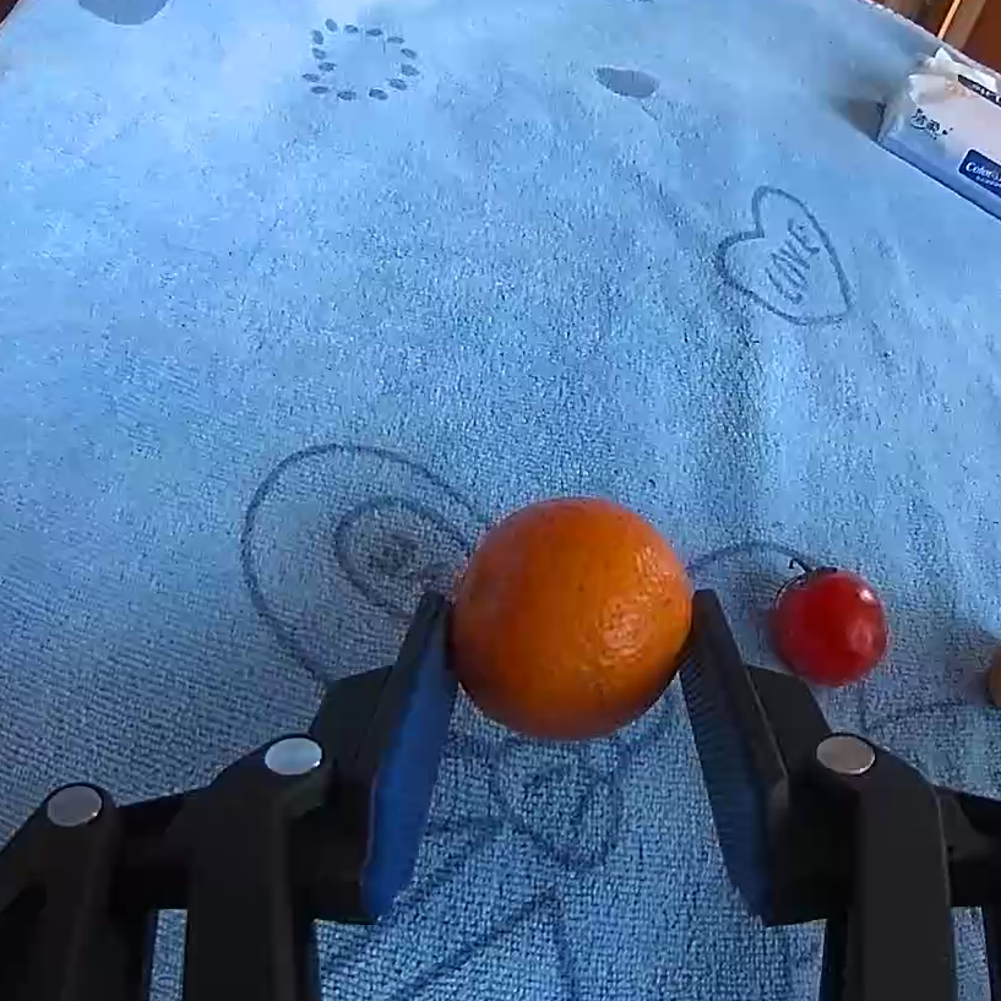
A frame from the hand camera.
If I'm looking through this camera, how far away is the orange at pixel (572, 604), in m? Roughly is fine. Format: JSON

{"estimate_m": 0.10}

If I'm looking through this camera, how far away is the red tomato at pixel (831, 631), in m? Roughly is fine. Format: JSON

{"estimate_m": 0.15}

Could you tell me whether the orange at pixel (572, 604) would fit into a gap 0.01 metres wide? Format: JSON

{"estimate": false}

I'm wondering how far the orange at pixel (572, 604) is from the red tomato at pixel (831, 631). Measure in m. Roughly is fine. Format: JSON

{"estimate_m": 0.08}

